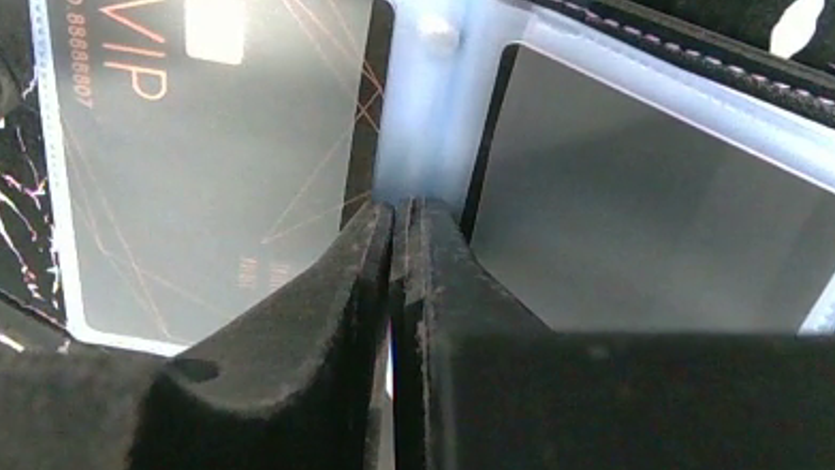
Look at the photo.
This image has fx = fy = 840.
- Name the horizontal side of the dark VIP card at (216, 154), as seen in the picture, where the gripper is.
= right
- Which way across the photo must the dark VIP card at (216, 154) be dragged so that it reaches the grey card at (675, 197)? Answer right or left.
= right
